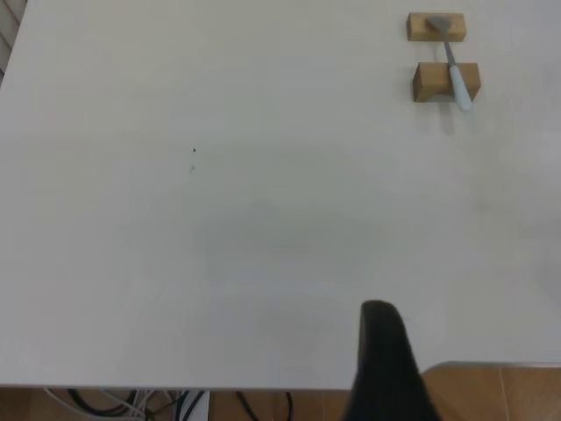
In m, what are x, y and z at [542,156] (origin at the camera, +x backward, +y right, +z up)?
(-0.531, 0.250, 0.059)

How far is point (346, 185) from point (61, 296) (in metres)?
0.28

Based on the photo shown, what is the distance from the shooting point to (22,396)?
1006 millimetres

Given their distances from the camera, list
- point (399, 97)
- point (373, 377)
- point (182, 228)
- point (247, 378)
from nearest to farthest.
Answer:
point (373, 377) < point (247, 378) < point (182, 228) < point (399, 97)

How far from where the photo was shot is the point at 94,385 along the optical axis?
0.45m

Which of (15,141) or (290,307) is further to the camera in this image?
(15,141)

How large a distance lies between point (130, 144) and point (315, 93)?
0.20m

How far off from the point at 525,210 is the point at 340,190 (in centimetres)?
17.3

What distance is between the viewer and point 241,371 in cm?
44.7

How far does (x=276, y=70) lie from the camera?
0.58 meters

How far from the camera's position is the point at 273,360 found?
45.1cm

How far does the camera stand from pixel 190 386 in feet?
1.46

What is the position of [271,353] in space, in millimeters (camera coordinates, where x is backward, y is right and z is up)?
(-453, -13, -115)

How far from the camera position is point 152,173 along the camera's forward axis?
1.724 feet

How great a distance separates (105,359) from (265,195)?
20.1 centimetres

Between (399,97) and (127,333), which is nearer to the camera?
(127,333)

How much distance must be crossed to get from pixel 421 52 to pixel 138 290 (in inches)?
15.18

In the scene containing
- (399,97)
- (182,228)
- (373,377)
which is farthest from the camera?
(399,97)

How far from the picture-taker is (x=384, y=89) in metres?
0.57

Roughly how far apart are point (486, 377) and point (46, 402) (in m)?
0.82

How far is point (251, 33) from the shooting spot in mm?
599

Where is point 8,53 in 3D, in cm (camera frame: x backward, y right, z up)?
(-65.5, -33.6, 19.8)
